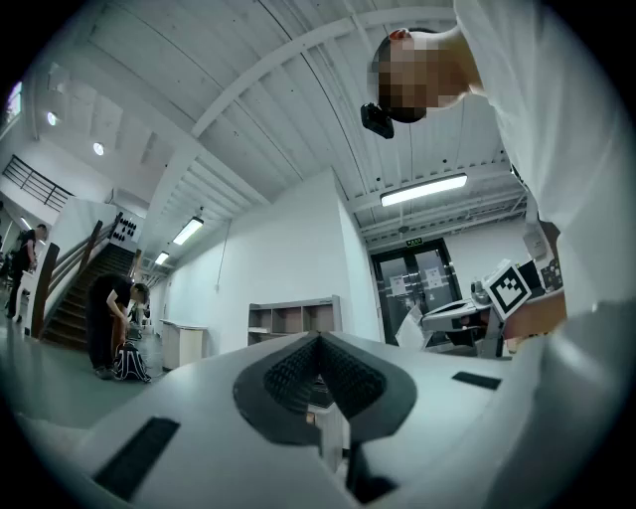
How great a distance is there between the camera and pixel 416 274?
3.20 metres

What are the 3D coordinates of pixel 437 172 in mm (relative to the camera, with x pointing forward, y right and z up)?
(1742, 1842, 1273)

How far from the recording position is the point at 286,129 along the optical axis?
129.4cm

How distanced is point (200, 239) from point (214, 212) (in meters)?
1.20

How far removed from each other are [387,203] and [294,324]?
1776 mm

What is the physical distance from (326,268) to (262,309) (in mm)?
729

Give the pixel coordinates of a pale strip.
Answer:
(331, 437)

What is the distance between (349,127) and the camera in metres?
1.29

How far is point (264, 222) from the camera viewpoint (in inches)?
76.97

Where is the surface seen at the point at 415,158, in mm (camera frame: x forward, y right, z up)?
(1585, 1326, 1306)

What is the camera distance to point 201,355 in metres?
1.43

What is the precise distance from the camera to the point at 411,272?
327.2 centimetres

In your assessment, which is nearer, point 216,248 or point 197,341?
point 197,341

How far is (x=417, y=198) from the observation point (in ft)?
7.49

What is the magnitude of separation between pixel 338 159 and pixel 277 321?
1924 millimetres

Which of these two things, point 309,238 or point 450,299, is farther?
point 450,299

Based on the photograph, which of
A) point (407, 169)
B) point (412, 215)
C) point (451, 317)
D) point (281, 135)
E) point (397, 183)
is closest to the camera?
point (451, 317)

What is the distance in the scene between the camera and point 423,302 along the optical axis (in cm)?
291.3
